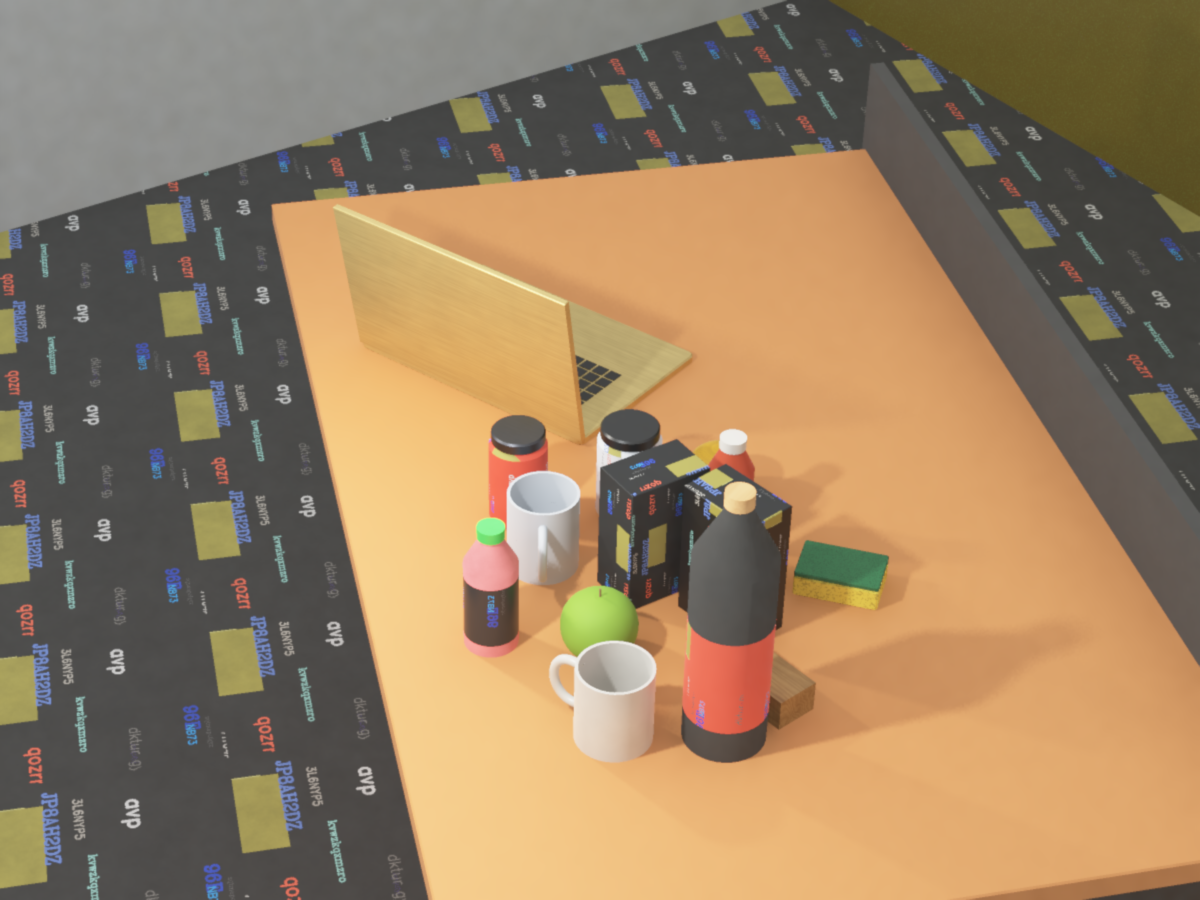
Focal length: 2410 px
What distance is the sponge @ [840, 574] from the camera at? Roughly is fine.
9 ft.
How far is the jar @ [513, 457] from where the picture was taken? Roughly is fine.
9 ft.
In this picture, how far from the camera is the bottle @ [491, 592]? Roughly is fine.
8 ft.
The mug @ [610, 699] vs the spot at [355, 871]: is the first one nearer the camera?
Yes.
